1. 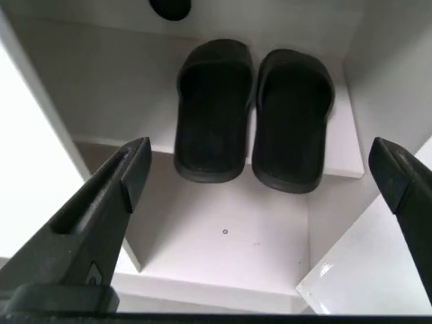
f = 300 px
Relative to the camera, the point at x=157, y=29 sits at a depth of 38.3 centimetres.
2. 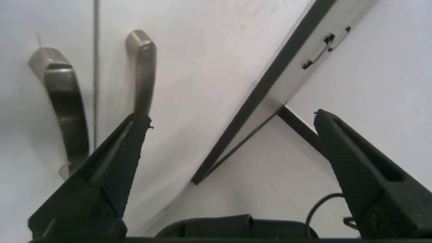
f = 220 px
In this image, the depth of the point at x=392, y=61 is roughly 76.0 centimetres.
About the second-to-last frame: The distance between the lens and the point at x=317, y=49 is 37.0 centimetres.
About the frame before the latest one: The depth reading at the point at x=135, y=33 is 38.8 centimetres.
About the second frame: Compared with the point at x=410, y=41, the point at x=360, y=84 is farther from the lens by 14.7 centimetres.
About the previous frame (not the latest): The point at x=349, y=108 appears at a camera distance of 31.5 centimetres.
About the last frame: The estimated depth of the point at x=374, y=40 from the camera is 76.2 centimetres.
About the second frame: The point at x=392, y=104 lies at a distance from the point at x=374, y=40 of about 25.3 centimetres.
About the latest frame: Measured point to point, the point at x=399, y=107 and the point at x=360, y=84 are 16.0 centimetres apart.
